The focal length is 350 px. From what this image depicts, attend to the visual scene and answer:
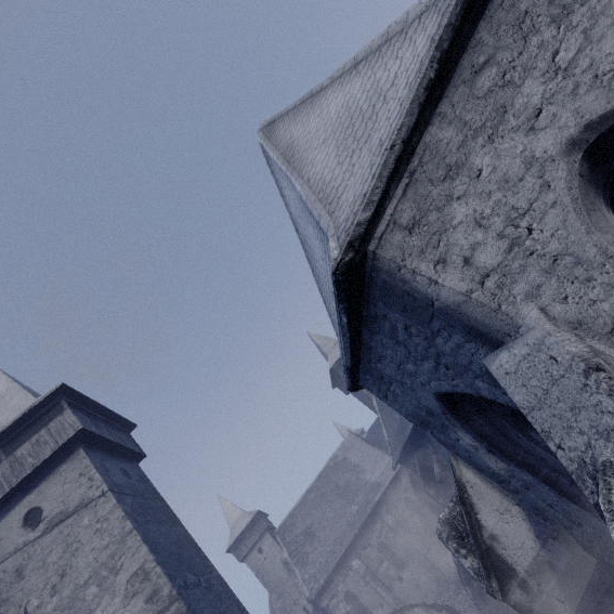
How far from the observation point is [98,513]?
905 cm

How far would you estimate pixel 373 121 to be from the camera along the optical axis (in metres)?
3.54

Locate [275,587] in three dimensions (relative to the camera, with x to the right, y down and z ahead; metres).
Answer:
(-2.74, 24.76, 31.73)

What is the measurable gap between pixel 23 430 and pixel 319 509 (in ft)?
100

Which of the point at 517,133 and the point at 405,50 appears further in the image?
the point at 405,50

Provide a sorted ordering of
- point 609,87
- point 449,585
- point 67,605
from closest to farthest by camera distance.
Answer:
point 609,87
point 67,605
point 449,585

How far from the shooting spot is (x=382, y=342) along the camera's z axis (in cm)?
392

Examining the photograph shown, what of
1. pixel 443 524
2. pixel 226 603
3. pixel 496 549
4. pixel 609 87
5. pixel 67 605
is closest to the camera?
pixel 609 87

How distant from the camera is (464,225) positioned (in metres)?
2.65

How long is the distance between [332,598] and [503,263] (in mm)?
35400

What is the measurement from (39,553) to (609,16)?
13343mm

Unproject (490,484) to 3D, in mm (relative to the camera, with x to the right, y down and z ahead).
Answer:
(2255, 2167, 4339)

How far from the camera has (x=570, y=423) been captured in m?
2.18

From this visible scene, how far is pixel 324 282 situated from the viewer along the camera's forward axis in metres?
5.21

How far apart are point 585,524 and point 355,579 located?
107 feet

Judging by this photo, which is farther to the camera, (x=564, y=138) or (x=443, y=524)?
(x=443, y=524)

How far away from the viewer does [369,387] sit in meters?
4.97

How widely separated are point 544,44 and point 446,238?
147cm

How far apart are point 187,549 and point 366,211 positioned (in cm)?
1148

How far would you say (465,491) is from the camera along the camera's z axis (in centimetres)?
443

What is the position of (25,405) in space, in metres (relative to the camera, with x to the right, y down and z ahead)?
(-9.22, 3.19, 11.53)

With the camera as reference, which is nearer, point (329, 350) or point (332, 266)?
point (332, 266)

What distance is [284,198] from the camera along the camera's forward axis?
6596 mm
